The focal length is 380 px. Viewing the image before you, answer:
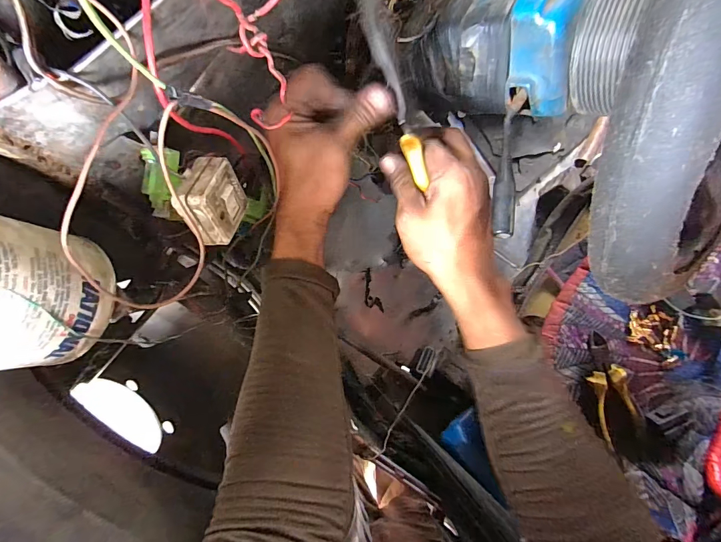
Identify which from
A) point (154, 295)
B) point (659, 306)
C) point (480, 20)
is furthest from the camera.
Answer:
point (659, 306)

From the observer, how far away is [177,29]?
0.756ft

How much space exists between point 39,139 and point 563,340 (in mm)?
579

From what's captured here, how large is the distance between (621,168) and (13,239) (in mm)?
293

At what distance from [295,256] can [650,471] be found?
0.524 m

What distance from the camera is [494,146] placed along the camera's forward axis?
877mm

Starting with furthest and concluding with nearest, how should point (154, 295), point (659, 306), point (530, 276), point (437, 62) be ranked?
1. point (530, 276)
2. point (659, 306)
3. point (154, 295)
4. point (437, 62)

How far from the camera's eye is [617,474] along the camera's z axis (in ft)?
0.960

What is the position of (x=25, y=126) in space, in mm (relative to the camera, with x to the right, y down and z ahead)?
(-187, -81, 211)

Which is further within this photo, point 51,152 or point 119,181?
point 119,181

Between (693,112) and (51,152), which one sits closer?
(693,112)

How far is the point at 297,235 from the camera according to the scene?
0.308 m

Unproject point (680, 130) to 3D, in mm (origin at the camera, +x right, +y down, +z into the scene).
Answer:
(123, -54, 148)

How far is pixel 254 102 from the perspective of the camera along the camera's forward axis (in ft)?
1.150

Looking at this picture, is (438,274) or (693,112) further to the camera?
(438,274)

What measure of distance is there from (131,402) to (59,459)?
1.129ft

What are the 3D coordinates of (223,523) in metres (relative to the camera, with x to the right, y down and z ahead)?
(-0.087, 0.160, 0.249)

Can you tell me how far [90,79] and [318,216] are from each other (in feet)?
0.543

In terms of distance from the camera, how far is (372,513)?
670 millimetres

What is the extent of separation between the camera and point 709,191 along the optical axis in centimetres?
30.7

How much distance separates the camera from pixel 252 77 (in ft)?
1.103

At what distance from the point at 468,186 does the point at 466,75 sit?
109mm

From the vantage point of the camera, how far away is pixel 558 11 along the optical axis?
25.1cm
